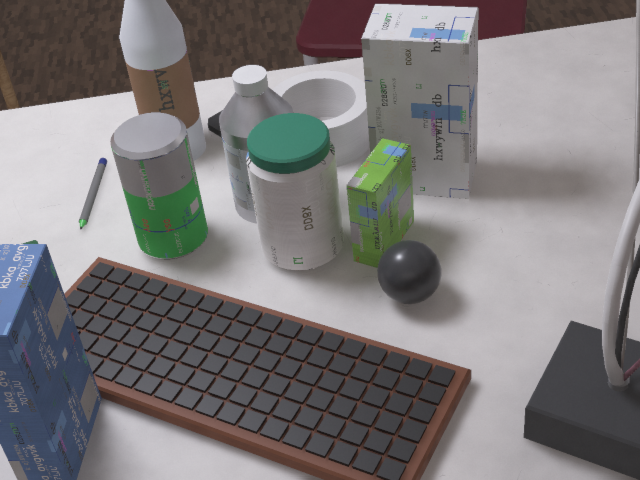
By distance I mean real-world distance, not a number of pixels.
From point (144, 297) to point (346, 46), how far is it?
1206 millimetres

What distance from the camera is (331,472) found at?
74.7 cm

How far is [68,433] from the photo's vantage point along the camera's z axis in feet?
2.504

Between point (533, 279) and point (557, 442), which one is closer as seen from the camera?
point (557, 442)

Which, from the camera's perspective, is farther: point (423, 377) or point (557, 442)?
point (423, 377)

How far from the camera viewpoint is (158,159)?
87.8cm

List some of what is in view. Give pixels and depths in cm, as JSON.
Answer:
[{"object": "can", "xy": [160, 184], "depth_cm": 89.4}, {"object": "ball", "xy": [409, 272], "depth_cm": 84.8}]

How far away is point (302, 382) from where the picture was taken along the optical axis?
0.811 m

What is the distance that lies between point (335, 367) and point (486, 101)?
0.405 m

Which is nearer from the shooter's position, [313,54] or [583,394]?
[583,394]

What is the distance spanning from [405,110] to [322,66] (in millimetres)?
270

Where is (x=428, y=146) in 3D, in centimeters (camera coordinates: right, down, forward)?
(9.8, -8.5, 94.9)

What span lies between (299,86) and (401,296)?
1.008ft

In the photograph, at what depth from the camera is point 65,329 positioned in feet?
2.492

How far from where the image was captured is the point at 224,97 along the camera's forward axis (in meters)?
1.148

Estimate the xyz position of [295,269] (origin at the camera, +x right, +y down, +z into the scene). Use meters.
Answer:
(-0.022, 0.026, 0.920)

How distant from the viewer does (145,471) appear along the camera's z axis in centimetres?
78.0

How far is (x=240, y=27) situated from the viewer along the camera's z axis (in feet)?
9.883
